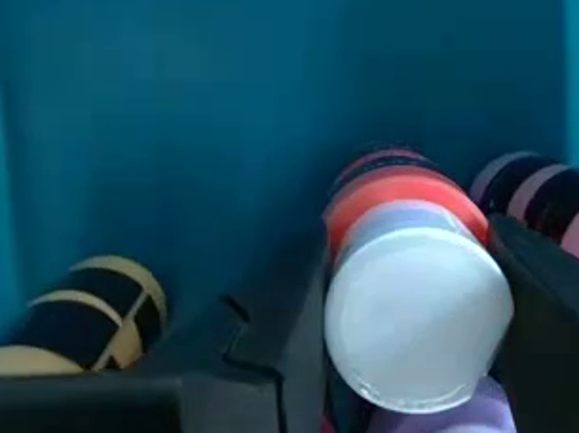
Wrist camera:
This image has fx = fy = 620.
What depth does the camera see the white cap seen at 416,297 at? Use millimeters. Approx. 83 millimeters.
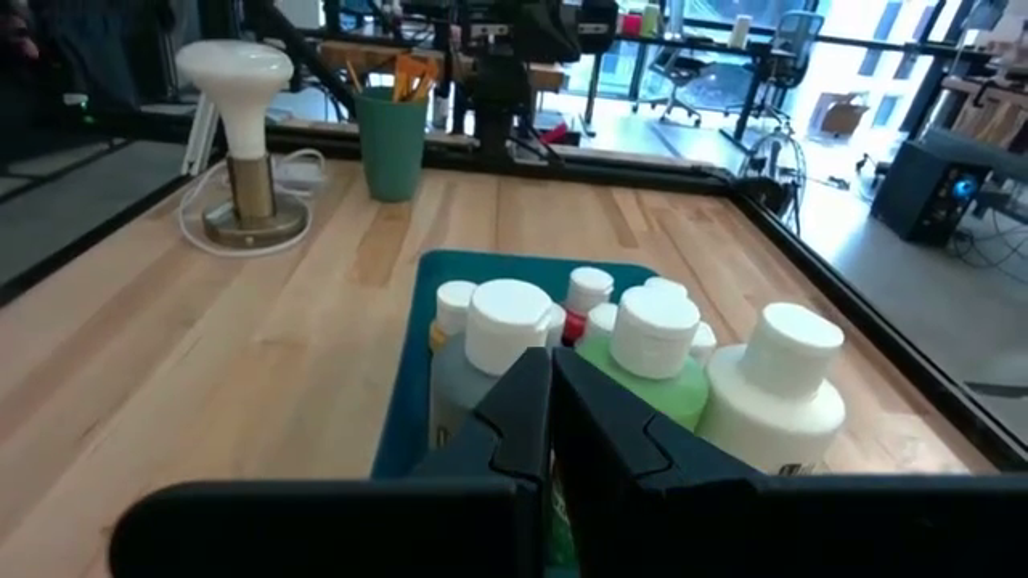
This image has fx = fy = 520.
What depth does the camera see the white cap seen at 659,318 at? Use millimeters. Approx. 173 millimeters.
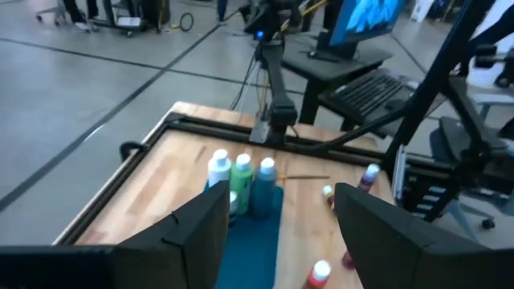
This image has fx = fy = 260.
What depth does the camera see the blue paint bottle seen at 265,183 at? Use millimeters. Approx. 597 millimeters.
